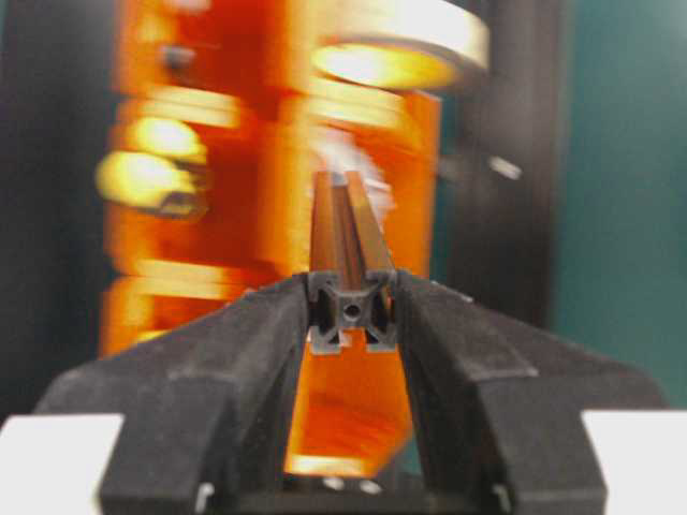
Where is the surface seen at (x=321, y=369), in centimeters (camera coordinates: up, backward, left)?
(-7.7, -52.8, 1.3)

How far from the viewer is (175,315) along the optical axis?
43.2 cm

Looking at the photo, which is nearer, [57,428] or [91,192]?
[57,428]

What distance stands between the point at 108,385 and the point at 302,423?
37.6cm

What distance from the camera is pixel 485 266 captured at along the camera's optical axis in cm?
51.0

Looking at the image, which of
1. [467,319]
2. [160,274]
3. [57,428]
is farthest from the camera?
[160,274]

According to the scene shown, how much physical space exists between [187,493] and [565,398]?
0.145 ft

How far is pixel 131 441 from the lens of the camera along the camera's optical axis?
0.077 meters

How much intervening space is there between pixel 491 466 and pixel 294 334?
0.063m

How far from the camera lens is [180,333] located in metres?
0.106

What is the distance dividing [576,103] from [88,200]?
1.215ft

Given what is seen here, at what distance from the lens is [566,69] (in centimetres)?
51.2

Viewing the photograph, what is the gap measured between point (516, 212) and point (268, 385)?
42.2 centimetres

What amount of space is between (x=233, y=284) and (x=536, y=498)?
14.02 inches

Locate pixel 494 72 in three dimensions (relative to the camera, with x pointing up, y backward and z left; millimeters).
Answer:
(145, -517, -115)

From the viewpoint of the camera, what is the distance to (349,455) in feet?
1.306

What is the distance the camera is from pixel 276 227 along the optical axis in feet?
1.274

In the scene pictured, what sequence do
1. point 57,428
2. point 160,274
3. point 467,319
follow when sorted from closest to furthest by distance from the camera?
point 57,428, point 467,319, point 160,274

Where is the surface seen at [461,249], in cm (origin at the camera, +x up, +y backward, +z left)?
(1.3, -51.6, -9.0)

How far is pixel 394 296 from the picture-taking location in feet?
0.465

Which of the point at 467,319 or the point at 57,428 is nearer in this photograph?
the point at 57,428

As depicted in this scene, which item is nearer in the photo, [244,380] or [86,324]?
[244,380]

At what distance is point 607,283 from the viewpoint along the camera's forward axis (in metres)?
0.494
